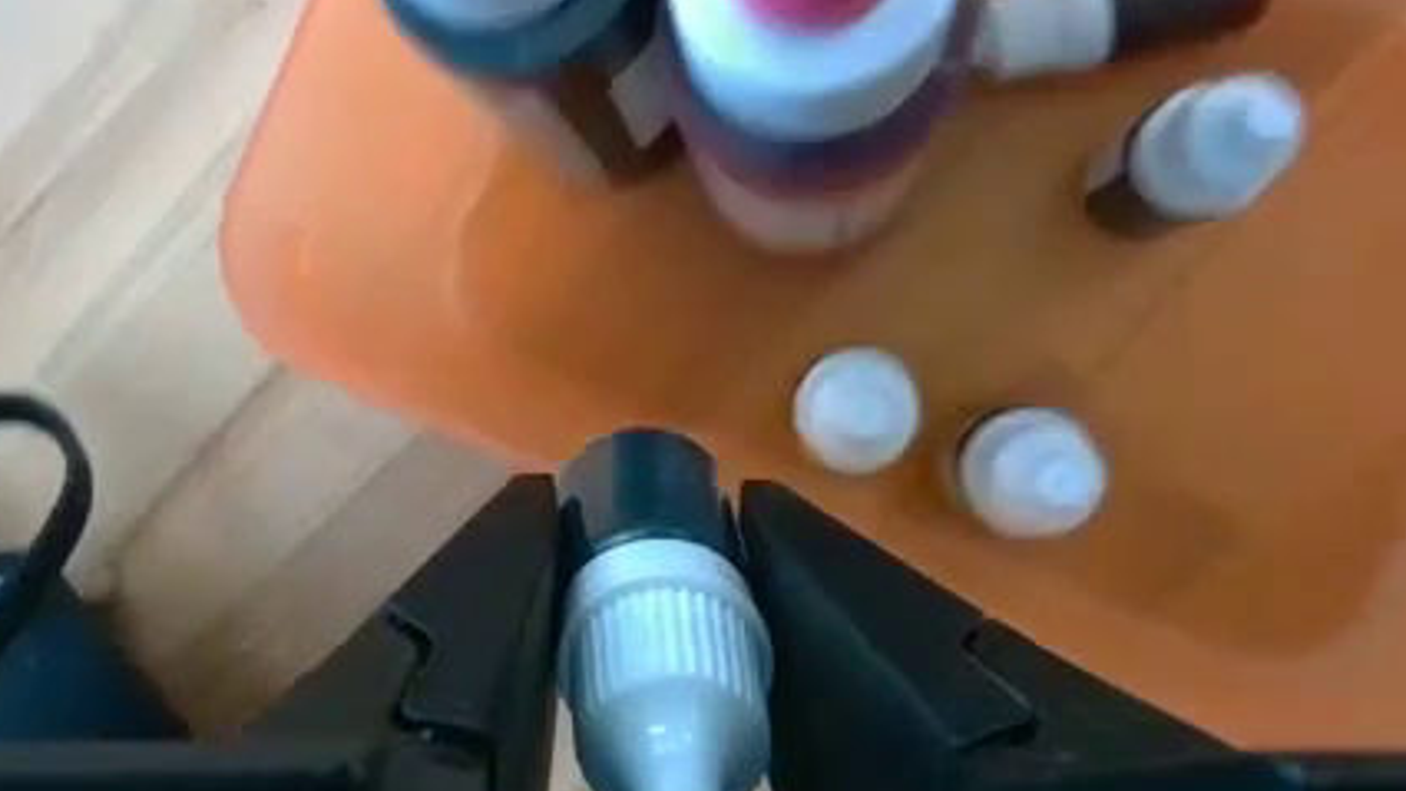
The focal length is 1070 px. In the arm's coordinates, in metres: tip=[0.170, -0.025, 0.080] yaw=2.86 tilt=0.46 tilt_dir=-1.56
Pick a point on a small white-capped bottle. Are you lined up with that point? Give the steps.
Small white-capped bottle: pixel (650, 640)
Where the gripper would land: (665, 536)
Error right in the picture ≈ 0.000 m
Error up in the picture ≈ -0.005 m
Picture right, in the arm's axes = (cos(yaw), sin(yaw)) = (cos(2.86), sin(2.86)) = (-0.961, 0.278)
Picture up, in the arm's axes = (-sin(yaw), cos(yaw)) = (-0.278, -0.961)
Move = error right × picture right + error up × picture up = 0.000 × (-0.961, 0.278) + (-0.005) × (-0.278, -0.961) = (0.001, 0.005) m
New position = tip + move = (0.170, -0.025) + (0.001, 0.005) = (0.171, -0.020) m
Distance to move = √(0.001² + 0.005²) = 0.005 m
Lined up (within 0.02 m)? 0.005 < 0.02, so yes
